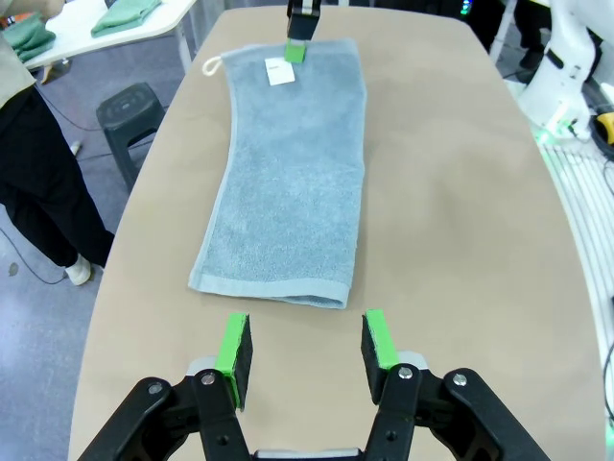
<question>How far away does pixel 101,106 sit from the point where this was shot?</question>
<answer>127.5cm</answer>
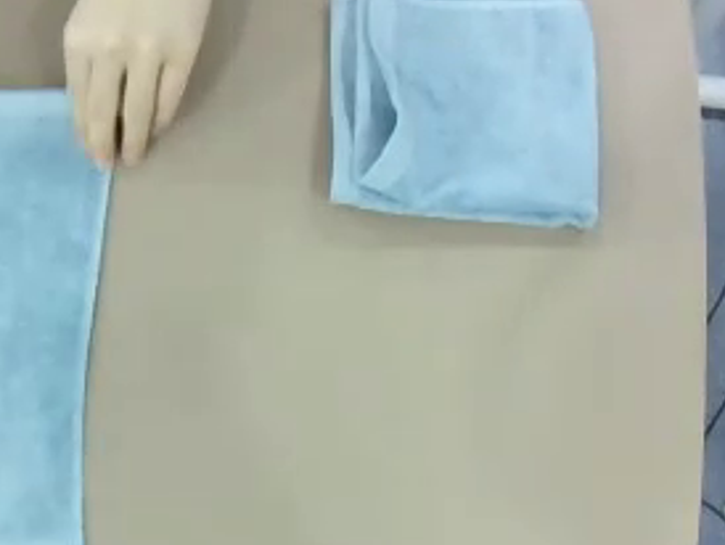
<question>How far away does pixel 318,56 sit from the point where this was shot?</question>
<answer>68.0cm</answer>
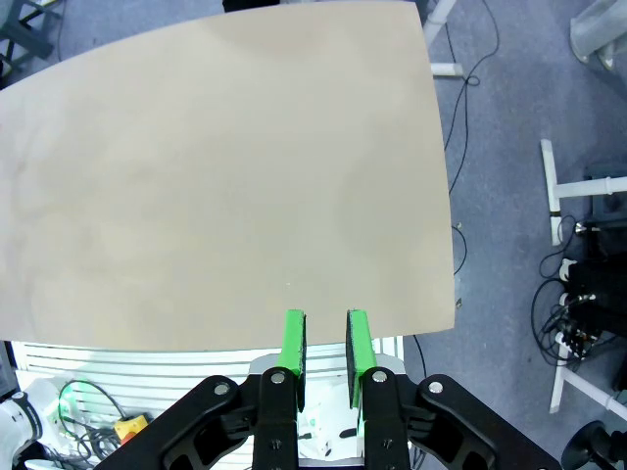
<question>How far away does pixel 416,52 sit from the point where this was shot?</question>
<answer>54.4cm</answer>
